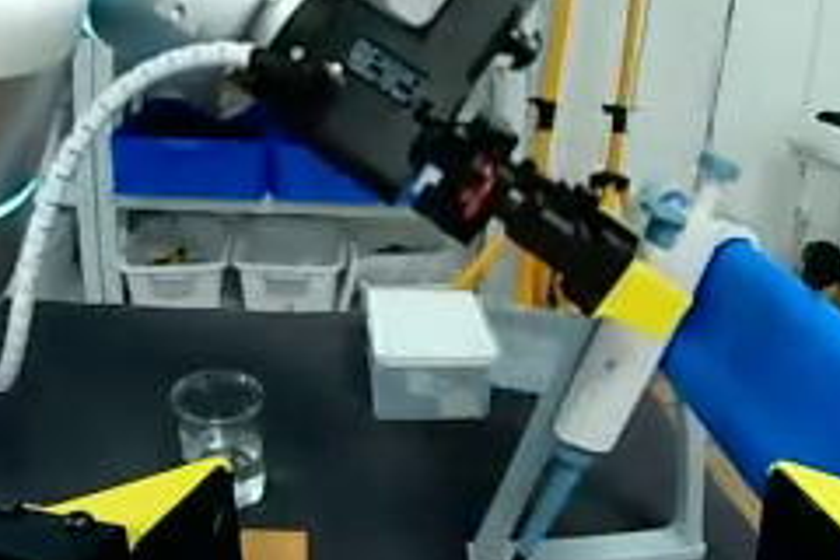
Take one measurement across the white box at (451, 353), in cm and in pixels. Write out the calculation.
True size ≈ 10.2 cm
Edges: (372, 353), (495, 353)
Size in the image = 495 - 372 = 123 px
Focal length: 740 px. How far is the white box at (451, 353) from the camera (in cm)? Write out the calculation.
Depth = focal length * true size / size in the image = 740 * 10.2 / 123 = 61.4 cm
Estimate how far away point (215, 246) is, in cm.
209.7
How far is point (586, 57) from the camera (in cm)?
245.0
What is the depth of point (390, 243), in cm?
231.5
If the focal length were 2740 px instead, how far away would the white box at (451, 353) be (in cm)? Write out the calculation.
Depth = focal length * true size / size in the image = 2740 * 10.2 / 123 = 227.2 cm
